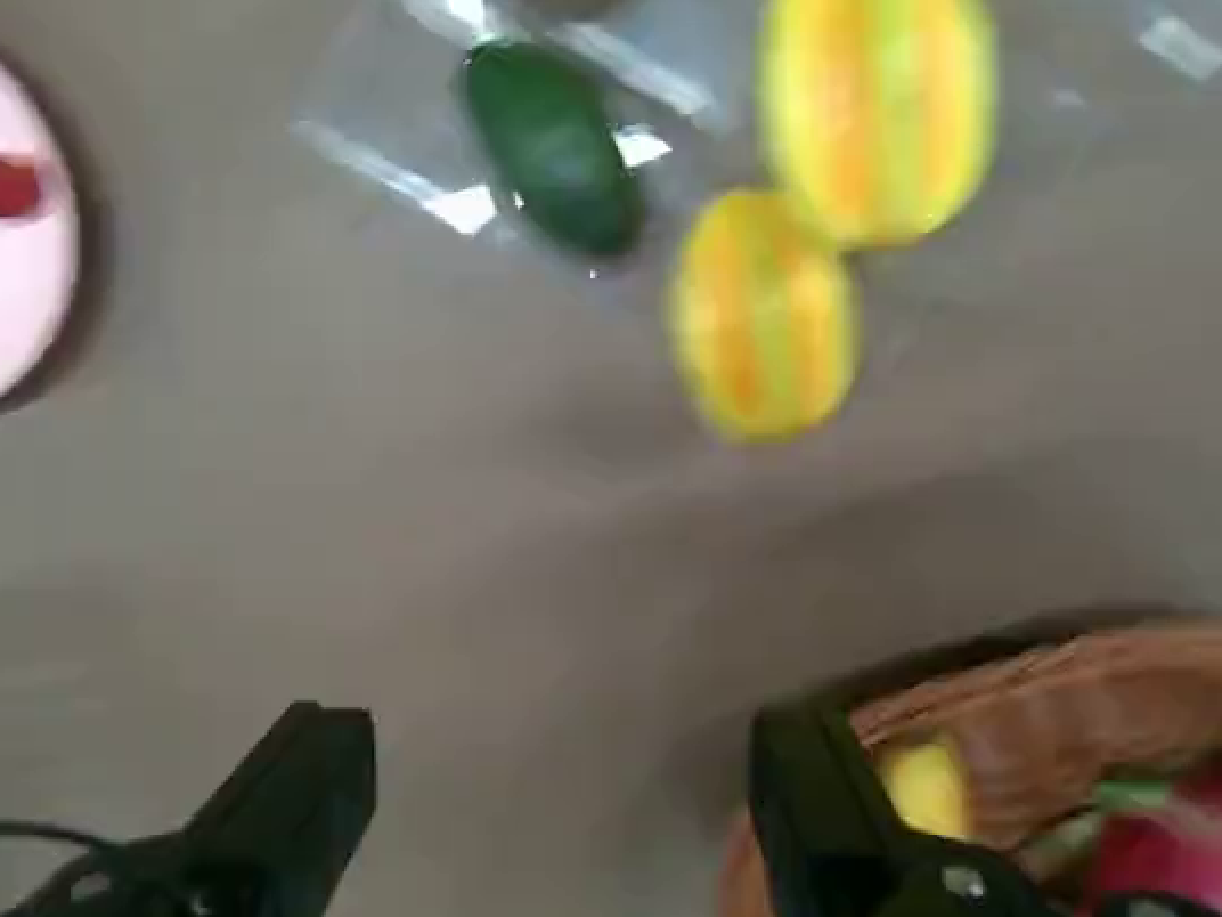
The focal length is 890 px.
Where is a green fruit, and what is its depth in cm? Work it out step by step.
Location: (543, 131)
Edges: (510, 44), (597, 257)
Apparent size = √((597 − 510)² + (257 − 44)²) = 230 px
Actual size ≈ 8.9 cm
Depth = focal length × actual size / apparent size = 890 × 8.9 / 230 = 34.4 cm
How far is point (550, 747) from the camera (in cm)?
48.3
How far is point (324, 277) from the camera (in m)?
0.43
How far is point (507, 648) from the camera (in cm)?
47.1
